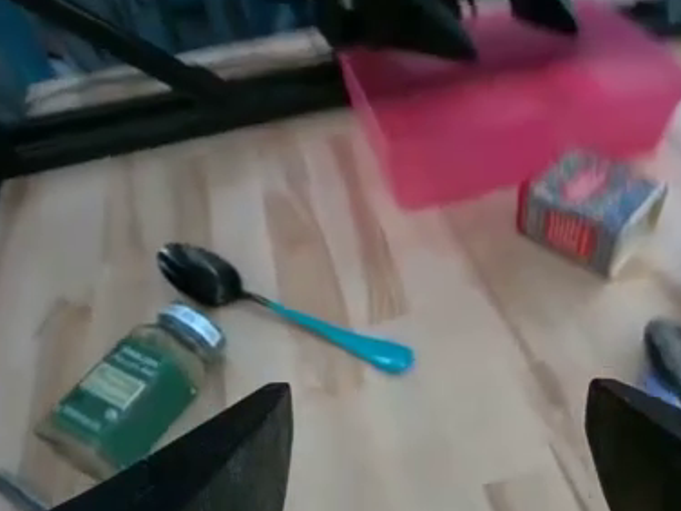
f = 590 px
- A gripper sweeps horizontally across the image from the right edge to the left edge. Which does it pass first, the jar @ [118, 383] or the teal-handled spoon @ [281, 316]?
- The teal-handled spoon
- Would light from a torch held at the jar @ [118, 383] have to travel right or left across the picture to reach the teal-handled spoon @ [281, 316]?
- Right
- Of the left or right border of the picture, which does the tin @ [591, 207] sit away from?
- Left
